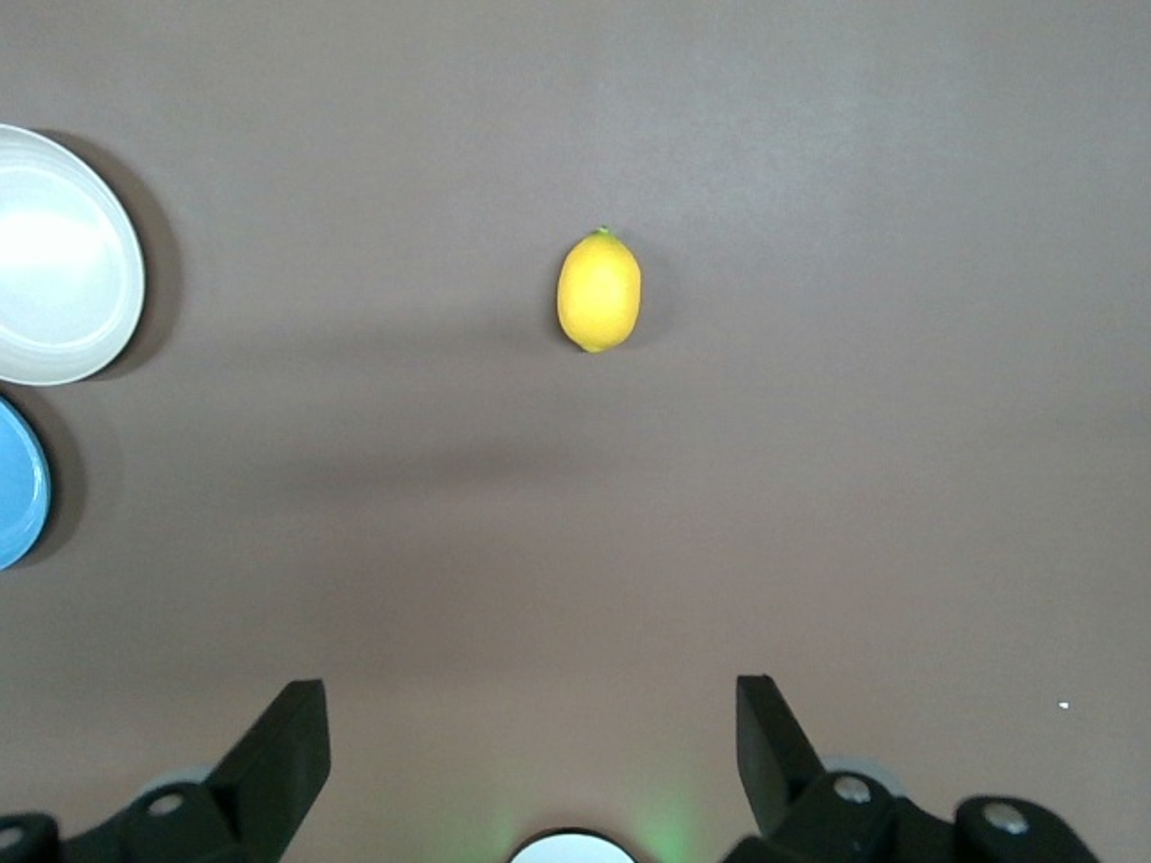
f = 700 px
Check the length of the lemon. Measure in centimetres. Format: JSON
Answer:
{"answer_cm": 8.9}
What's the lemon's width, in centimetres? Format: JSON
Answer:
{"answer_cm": 6.0}
